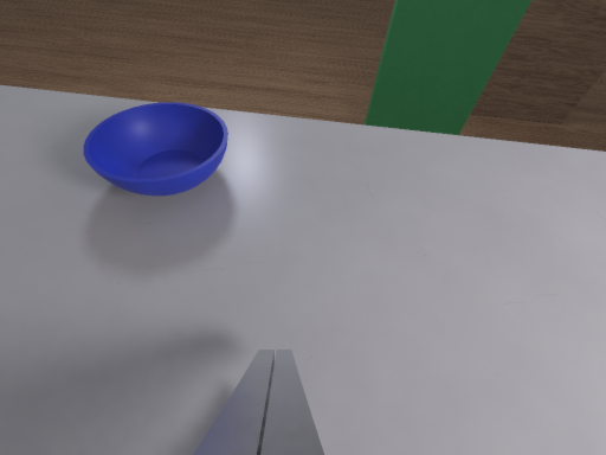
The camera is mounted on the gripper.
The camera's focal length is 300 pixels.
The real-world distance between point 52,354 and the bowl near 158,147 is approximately fifteen centimetres.
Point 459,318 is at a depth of seventeen centimetres.
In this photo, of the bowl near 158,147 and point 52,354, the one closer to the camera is point 52,354.
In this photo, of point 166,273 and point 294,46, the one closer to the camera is point 166,273.
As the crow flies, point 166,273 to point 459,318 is seventeen centimetres.
